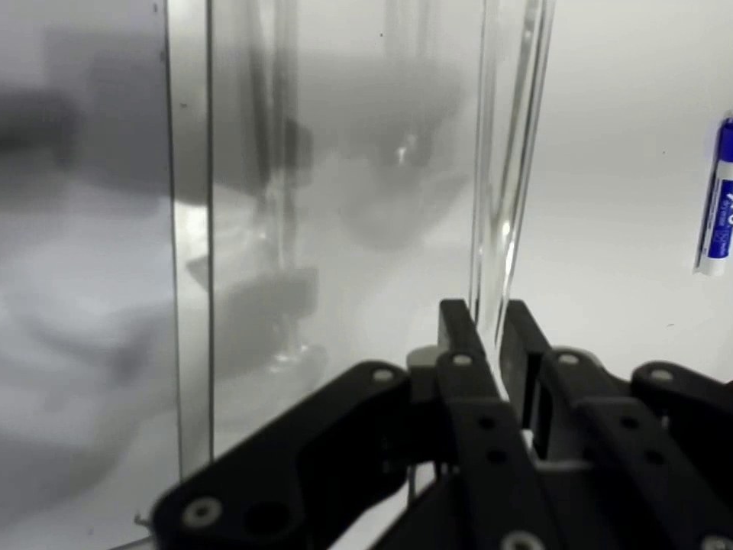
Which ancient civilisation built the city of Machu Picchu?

The Inca

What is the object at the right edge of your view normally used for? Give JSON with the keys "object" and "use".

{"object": "marker", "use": "writing or drawing"}

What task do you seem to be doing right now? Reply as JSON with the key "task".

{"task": "gripping or reaching for the edge of a clear plastic object"}

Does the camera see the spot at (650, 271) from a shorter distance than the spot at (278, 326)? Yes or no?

No

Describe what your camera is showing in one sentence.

Black gripper fingers are at the edge of a clear, see-through plastic object on a pale surface, with a blue and white pen-like item lying off to the right.

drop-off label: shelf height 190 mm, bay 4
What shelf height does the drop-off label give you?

190 mm

